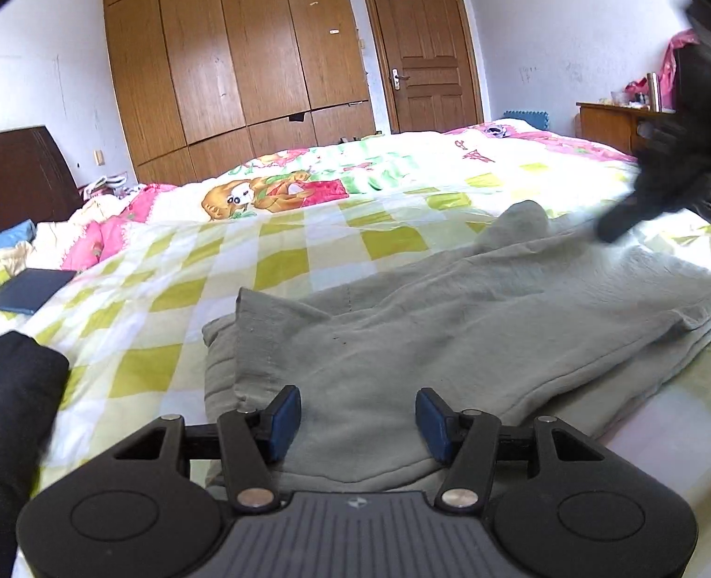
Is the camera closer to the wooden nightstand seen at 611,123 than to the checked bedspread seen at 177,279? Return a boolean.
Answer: False
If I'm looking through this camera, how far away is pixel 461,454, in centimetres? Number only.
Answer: 7.3
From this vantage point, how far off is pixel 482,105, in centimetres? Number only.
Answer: 276.8
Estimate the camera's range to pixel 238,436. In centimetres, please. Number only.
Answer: 8.2
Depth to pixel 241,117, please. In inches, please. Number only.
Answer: 78.9
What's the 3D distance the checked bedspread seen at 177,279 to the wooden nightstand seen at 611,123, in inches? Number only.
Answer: 71.0
